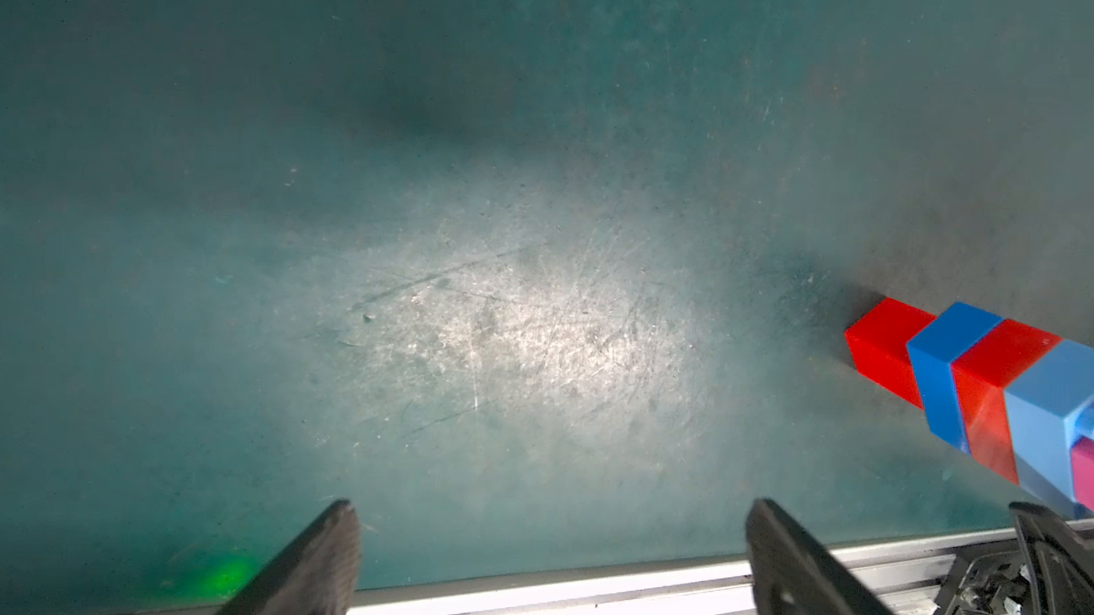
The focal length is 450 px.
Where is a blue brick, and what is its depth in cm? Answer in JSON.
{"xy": [965, 322], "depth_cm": 19.4}
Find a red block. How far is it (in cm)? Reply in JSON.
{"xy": [880, 336], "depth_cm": 22.8}
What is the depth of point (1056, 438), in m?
0.155
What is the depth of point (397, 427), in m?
0.189
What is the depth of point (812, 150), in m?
0.203
